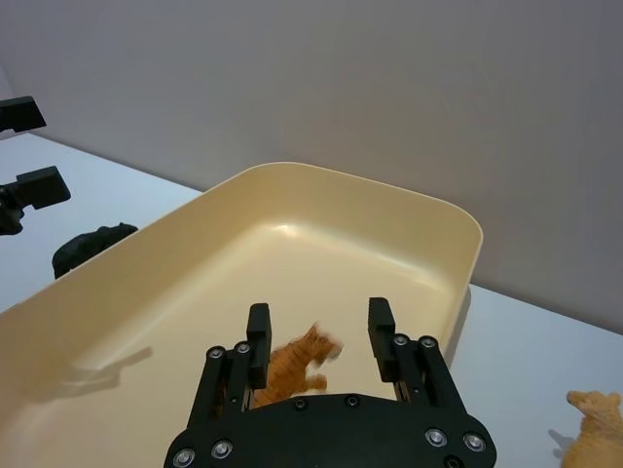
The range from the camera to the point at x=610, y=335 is 13.1 inches.
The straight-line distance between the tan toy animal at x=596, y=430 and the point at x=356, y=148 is 11.2 inches.
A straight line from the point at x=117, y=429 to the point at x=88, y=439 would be 0.7 inches long.
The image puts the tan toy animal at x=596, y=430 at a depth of 8.3 inches.
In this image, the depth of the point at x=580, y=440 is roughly 8.5 inches.
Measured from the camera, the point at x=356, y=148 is 15.2 inches away.
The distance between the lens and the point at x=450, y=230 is 14.0 inches.
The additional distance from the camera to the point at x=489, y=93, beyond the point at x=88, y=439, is 1.5 inches.
